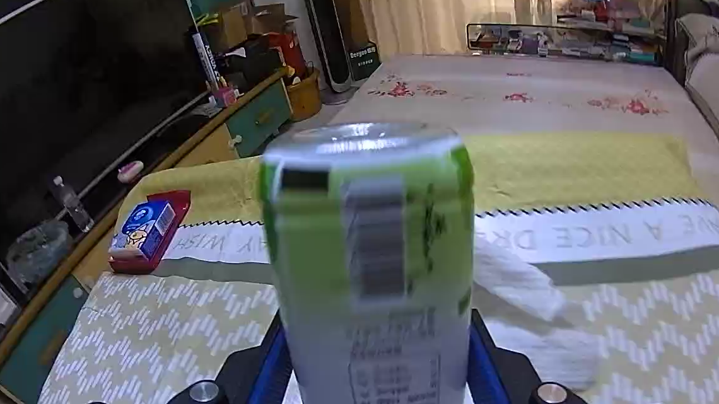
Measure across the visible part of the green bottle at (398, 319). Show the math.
Physical size ≈ 4.5 cm
Edge pixels: (282, 323), (471, 317)
Size in pixels = √((471 − 282)² + (323 − 317)²) = 189 px
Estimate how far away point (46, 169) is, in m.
1.078
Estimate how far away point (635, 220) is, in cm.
25.7
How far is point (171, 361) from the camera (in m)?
0.250
